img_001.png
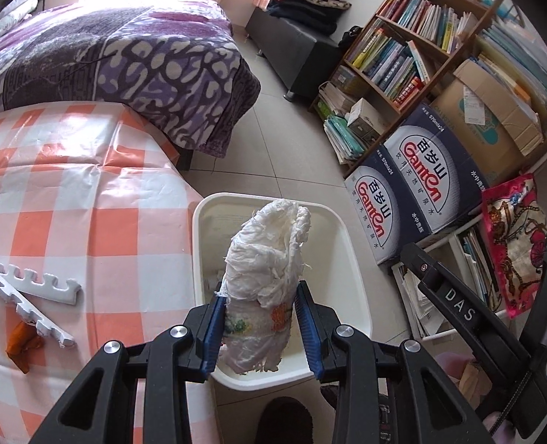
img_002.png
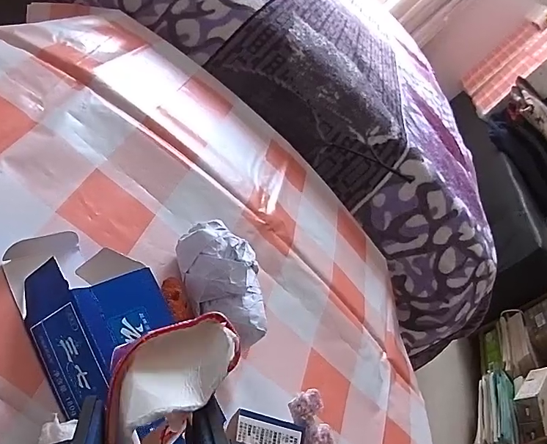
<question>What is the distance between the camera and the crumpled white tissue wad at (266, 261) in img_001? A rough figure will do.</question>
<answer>94 mm</answer>
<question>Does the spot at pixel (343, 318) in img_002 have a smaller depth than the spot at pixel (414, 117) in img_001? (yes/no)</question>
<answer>Yes</answer>
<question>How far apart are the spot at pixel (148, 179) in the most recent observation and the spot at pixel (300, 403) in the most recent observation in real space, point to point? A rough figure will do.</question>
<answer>198 mm</answer>
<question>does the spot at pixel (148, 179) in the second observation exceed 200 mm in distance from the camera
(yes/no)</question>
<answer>Yes</answer>
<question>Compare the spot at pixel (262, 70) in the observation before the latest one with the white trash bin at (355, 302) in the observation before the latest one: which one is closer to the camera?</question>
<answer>The white trash bin at (355, 302) in the observation before the latest one</answer>
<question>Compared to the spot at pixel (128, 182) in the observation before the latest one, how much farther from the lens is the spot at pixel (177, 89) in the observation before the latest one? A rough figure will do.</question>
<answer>105 mm</answer>
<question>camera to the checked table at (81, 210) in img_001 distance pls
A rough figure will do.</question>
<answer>181 mm</answer>
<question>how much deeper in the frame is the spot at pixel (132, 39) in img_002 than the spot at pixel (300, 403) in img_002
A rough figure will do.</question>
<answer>161 mm</answer>
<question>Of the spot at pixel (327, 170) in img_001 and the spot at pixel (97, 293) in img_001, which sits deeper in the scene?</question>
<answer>The spot at pixel (327, 170) in img_001</answer>
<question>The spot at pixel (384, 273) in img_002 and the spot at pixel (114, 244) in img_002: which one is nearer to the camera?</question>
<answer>The spot at pixel (114, 244) in img_002</answer>
